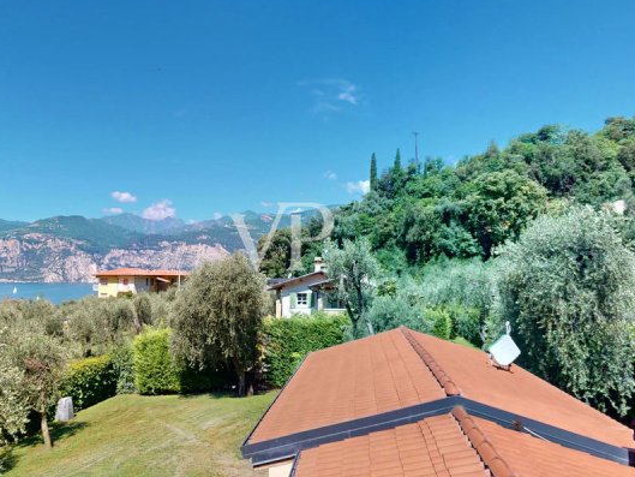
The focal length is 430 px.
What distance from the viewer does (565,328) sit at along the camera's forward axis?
12.8 m

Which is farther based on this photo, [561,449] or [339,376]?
[339,376]

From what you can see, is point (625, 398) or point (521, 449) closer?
point (521, 449)

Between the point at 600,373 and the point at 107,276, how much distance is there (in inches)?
2709

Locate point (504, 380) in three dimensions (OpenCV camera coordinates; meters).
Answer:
(3.35, 2.57, 8.06)

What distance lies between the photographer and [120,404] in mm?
19467

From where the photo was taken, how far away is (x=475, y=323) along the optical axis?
27.1 meters

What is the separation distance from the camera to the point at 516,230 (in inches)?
2226

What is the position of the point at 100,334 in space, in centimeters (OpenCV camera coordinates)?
(-1562, 691, 2931)

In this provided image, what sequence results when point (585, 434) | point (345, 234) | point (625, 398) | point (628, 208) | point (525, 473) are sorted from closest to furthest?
point (525, 473) < point (585, 434) < point (625, 398) < point (628, 208) < point (345, 234)

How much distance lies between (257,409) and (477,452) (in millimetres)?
14188

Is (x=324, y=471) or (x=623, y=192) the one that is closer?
(x=324, y=471)

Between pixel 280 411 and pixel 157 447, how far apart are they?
27.2ft

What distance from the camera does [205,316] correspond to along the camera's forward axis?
18.8 meters

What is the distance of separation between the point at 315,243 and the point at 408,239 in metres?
15.6

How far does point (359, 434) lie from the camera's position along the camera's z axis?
511cm

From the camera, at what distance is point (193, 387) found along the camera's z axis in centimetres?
2120

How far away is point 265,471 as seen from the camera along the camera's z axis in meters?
11.1

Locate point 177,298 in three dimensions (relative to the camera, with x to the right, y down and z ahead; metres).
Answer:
(-6.79, 2.90, 19.96)

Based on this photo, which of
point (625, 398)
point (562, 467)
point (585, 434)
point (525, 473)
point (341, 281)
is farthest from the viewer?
point (341, 281)

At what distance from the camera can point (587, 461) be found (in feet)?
16.0

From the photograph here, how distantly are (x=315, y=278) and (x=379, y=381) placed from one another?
30015 mm

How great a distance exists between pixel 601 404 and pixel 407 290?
60.4 ft
